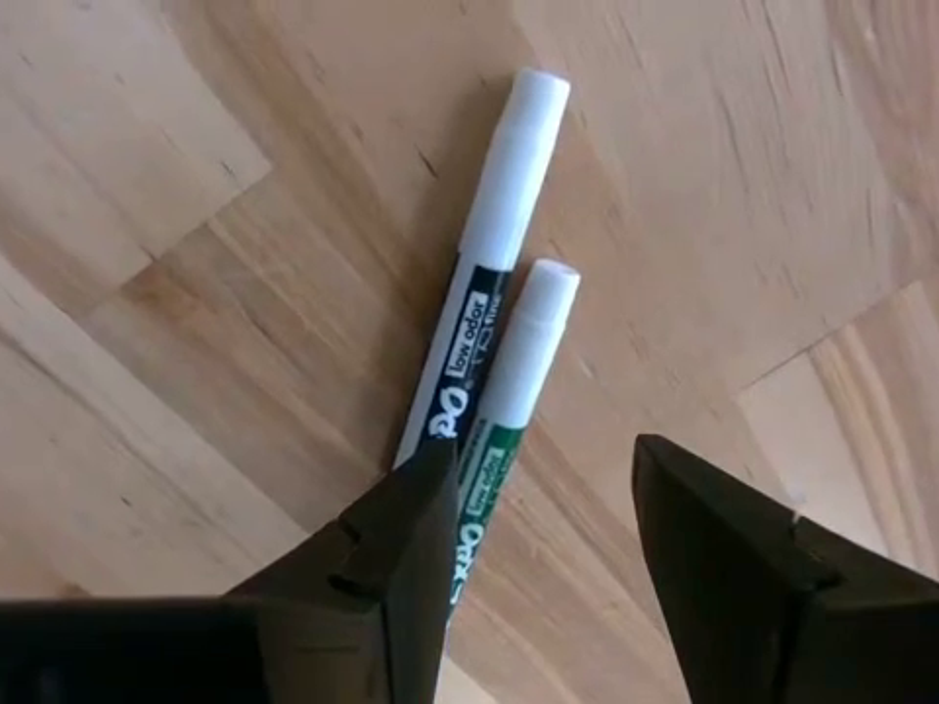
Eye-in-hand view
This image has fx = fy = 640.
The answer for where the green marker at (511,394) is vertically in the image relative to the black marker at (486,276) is down.
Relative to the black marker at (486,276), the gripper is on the right.
